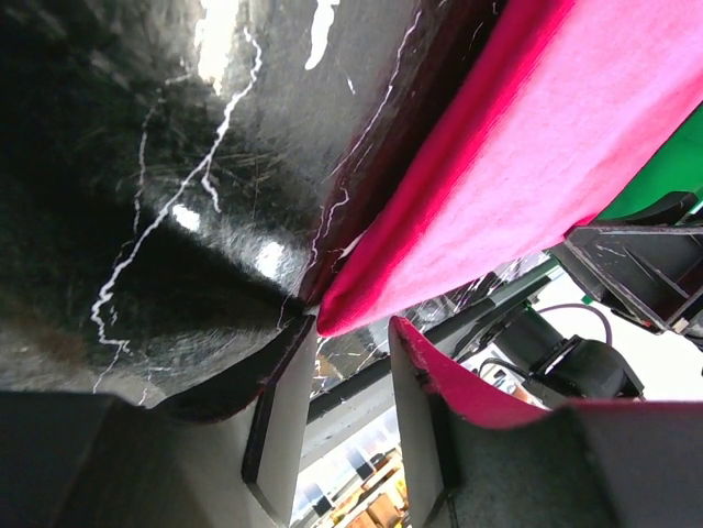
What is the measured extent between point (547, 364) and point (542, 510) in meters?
0.474

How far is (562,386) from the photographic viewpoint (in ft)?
1.457

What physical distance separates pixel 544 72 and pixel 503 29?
15 millimetres

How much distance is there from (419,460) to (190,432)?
55 millimetres

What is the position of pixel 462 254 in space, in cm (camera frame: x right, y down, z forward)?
(4.7, -0.6, 18.2)

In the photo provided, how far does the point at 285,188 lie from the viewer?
93 millimetres

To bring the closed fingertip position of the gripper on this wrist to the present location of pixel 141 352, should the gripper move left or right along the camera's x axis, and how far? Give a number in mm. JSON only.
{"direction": "left", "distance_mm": 48}

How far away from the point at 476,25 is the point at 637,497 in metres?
0.097

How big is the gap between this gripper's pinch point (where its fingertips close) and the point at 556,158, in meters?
0.101

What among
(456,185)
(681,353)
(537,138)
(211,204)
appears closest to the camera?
(211,204)

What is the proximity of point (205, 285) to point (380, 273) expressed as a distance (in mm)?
54

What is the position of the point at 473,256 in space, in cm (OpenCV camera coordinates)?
(5.5, -0.5, 19.4)

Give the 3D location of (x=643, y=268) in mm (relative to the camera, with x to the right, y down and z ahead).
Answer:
(183, 1, 267)

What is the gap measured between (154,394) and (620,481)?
11.7 centimetres

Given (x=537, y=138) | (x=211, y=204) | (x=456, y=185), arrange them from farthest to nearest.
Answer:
(x=537, y=138) > (x=456, y=185) > (x=211, y=204)

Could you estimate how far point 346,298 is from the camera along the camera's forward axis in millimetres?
141

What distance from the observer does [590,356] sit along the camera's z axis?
0.450 meters

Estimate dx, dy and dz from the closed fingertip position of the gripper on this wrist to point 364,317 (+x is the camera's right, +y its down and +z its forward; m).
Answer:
(0.006, -0.002, 0.002)

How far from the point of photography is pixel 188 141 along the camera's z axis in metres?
0.069

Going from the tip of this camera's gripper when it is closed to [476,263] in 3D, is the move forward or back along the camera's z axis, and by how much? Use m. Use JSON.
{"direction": "forward", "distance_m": 0.053}

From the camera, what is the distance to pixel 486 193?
145 millimetres

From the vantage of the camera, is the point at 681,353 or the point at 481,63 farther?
the point at 681,353

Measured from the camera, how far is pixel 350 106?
8.8 centimetres

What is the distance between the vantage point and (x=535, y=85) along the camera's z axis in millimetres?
102

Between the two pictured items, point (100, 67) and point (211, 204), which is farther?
point (211, 204)

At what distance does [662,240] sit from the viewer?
26.5cm

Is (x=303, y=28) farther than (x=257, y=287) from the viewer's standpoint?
No
